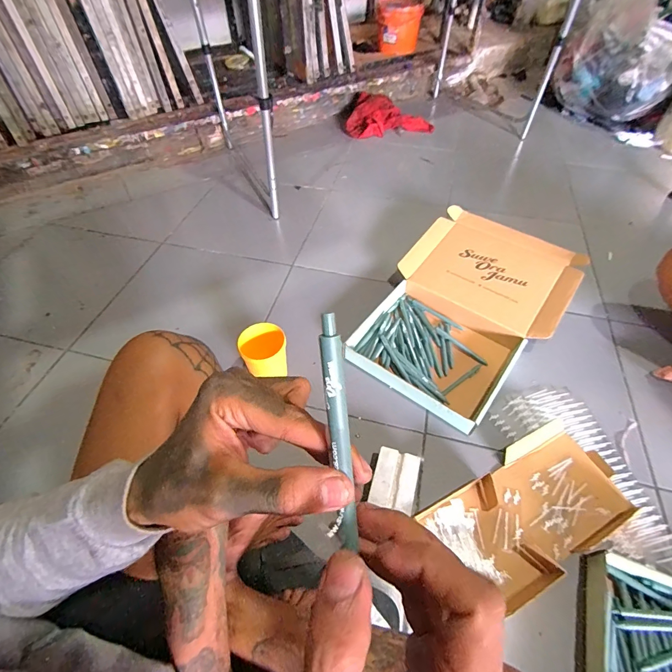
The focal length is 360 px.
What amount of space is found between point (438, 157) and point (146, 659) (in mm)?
1525

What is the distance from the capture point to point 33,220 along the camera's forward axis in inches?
42.23

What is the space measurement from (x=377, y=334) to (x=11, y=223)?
1.132 m

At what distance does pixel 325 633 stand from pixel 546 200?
5.292 feet

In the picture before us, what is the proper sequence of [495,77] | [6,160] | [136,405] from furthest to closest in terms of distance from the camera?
[495,77] → [6,160] → [136,405]

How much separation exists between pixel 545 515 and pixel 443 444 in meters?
0.191

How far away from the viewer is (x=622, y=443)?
0.667 metres

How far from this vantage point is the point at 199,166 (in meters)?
1.263

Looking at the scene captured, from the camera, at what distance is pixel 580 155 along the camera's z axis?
139.1cm

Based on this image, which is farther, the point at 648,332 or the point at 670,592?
the point at 648,332

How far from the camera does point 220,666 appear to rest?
0.394m

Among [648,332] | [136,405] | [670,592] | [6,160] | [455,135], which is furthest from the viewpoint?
[455,135]

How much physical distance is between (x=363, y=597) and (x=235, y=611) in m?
0.399

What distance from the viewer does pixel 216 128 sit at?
51.22 inches

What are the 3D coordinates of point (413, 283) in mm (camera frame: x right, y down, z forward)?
(192, -128, 882)

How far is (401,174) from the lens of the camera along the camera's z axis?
125.1 cm

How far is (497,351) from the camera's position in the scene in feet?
2.569

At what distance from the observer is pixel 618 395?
72.8 centimetres

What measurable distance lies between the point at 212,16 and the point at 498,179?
1.527m

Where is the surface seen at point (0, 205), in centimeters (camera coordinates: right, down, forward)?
(-102.6, -40.0, 109.4)

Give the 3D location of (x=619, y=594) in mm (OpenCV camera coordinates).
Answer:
(407, 371, 513)

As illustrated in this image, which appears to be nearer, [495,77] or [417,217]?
[417,217]

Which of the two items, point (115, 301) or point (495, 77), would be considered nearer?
point (115, 301)
